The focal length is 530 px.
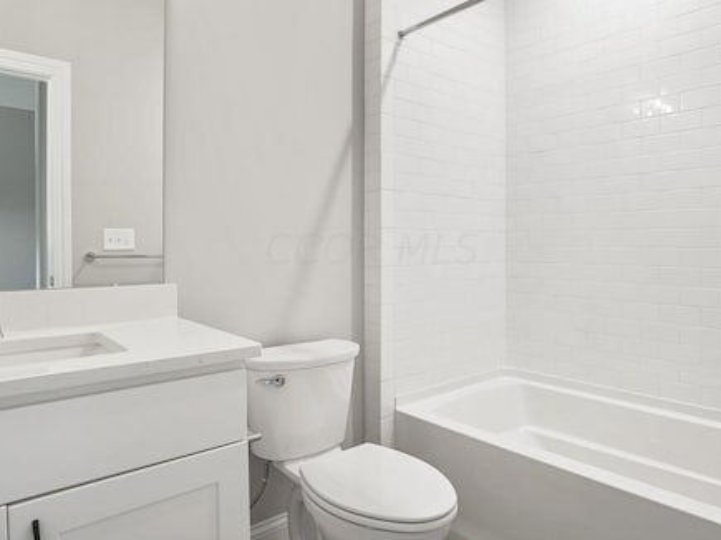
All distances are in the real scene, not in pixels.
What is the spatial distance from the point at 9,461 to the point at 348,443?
1488 millimetres

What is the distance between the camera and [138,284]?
166 centimetres

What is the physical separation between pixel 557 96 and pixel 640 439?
1605 mm

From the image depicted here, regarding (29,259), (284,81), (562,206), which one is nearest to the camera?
(29,259)

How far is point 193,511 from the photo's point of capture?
1207mm

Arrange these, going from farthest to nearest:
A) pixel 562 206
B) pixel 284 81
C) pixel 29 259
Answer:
pixel 562 206
pixel 284 81
pixel 29 259

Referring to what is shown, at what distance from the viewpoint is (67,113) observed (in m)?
1.54

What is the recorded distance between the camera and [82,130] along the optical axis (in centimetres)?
157

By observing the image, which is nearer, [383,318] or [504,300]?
[383,318]

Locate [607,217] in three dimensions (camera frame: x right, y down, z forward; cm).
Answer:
(114, -24, 240)

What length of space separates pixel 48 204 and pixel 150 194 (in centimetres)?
28

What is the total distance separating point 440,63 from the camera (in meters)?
2.42

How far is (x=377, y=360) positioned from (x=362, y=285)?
321 millimetres

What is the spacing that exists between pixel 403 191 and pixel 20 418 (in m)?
1.65

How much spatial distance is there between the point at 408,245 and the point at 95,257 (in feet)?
4.05

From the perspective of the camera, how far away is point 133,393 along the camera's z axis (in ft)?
3.63

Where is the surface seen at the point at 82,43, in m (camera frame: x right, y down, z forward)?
(-0.82, -0.67, 1.55)

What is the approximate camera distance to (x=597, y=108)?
2402 mm

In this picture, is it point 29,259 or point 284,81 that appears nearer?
point 29,259

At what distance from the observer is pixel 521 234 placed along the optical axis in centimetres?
272

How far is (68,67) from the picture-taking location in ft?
5.03

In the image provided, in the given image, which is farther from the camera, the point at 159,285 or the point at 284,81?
the point at 284,81

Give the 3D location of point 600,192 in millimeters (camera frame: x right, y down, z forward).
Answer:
(1115, -359, 2411)
